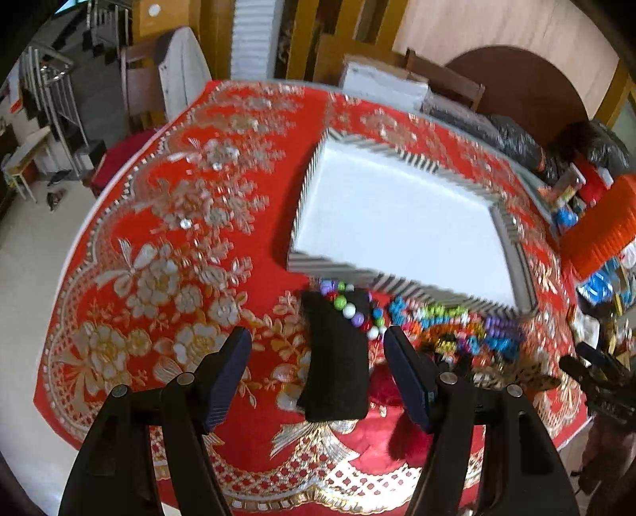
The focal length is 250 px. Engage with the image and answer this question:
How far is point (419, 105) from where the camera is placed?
0.594 m

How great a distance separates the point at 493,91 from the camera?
2.297ft

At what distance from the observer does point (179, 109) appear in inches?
30.00

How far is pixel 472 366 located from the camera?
0.197 meters

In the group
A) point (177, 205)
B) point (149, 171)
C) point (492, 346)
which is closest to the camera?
point (492, 346)

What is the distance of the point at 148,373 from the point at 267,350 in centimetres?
11.0

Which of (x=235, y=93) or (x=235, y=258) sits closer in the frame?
(x=235, y=258)

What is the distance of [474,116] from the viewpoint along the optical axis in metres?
0.649

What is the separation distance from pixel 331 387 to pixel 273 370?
0.164 ft

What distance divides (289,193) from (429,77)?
92.8cm

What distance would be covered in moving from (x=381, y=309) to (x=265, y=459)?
167mm

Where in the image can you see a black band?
(336, 357)

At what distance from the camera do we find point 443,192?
34.7 centimetres

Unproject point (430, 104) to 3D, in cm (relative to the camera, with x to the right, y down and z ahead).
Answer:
(34.2, -49.5, 56.9)

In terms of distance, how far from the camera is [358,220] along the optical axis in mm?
276

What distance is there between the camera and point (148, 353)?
6.46 inches

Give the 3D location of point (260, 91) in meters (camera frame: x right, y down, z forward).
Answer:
(-0.135, -0.405, 0.447)

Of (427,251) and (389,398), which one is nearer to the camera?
(389,398)

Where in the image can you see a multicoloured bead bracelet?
(350,310)
